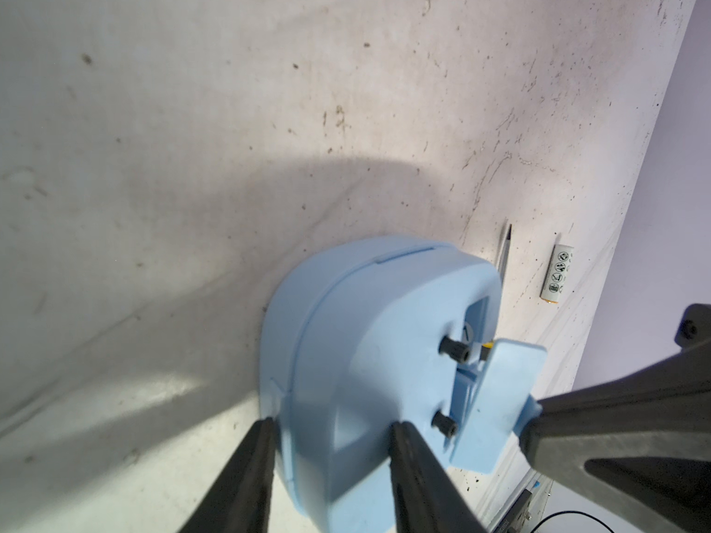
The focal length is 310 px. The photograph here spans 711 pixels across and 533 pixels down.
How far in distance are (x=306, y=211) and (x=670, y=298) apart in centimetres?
64.3

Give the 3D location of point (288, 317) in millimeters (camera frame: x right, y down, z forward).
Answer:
(-20, 14, 91)

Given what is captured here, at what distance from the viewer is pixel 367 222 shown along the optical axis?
0.120 m

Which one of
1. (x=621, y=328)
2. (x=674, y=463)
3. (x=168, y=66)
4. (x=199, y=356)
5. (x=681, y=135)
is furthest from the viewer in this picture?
(x=621, y=328)

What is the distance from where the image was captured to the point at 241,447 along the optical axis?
8.0 centimetres

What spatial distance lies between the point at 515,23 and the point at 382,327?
0.530 feet

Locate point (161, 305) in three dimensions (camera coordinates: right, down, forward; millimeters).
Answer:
(-50, 9, 78)

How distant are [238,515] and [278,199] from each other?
0.072 m

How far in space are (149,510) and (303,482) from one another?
49mm

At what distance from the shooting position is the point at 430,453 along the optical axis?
0.078m

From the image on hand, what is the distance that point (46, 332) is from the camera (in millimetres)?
63

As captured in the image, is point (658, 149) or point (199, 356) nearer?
point (199, 356)

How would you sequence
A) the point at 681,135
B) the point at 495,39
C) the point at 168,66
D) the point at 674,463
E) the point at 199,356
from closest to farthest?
the point at 168,66 < the point at 199,356 < the point at 674,463 < the point at 495,39 < the point at 681,135

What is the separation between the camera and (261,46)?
7.7 cm

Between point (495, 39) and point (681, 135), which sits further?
point (681, 135)

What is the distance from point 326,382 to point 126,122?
70mm

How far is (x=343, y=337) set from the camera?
79 millimetres

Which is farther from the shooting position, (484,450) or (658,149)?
(658,149)

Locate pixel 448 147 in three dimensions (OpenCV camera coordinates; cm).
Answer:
(4.1, -5.0, 14.2)

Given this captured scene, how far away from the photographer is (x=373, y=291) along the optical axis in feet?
0.280

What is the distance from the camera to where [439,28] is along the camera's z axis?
0.388 feet

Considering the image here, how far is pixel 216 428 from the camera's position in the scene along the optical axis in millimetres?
99
